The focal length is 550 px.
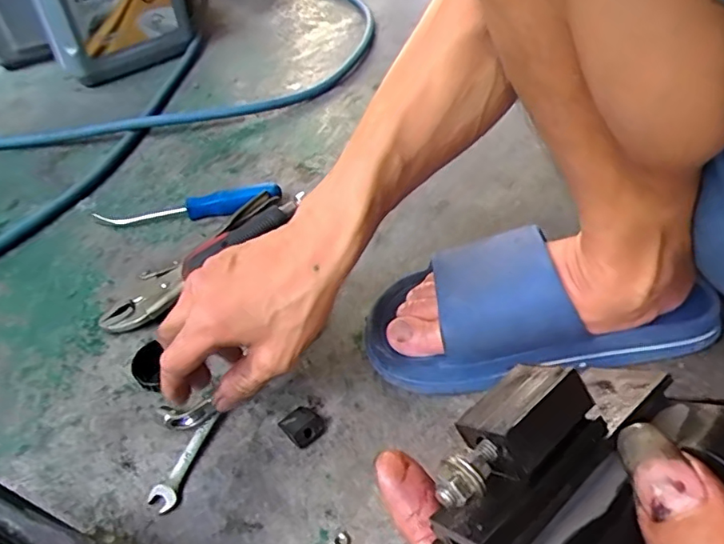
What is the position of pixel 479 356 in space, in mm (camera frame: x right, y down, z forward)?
(87, 63, 410)

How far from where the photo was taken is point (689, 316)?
1.402 ft

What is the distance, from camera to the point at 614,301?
386mm

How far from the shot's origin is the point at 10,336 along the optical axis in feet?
1.593

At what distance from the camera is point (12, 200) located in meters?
0.627

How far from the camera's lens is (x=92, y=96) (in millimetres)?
793

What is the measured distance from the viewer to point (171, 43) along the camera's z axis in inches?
34.02

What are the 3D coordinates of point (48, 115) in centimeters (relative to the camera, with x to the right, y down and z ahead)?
(-44.8, -22.3, 79.0)

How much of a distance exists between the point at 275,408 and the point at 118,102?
0.593 metres

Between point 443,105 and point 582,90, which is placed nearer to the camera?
point 582,90

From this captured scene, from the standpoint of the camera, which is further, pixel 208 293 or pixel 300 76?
pixel 300 76

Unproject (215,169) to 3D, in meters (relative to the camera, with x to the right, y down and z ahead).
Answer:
(-0.175, -0.122, 0.659)

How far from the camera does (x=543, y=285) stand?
0.406 m

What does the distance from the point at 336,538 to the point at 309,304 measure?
0.499 feet

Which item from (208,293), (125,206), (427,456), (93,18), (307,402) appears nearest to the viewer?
(208,293)

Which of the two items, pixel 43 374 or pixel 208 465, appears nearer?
pixel 208 465

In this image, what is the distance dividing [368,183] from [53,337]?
32.8cm

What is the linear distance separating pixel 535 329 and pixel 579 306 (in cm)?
3.5

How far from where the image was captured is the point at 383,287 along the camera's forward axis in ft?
1.679

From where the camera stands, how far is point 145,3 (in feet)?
2.694

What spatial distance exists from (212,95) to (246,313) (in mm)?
586

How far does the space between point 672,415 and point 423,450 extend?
249mm

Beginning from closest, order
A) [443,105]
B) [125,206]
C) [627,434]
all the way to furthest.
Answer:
[627,434], [443,105], [125,206]
